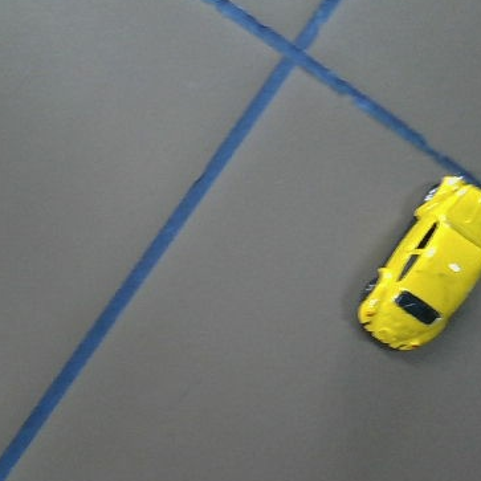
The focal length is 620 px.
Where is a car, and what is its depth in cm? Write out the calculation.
Pixel: (436, 265)
Edge pixels: (398, 243), (470, 291)
Size in pixels = sqrt((470 - 398)^2 + (291 - 243)^2) = 87 px
Actual size: about 4.8 cm
Depth = focal length * actual size / size in pixels = 620 * 4.8 / 87 = 34.2 cm
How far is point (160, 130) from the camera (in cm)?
37.7
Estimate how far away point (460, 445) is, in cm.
37.1
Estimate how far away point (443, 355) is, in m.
0.376
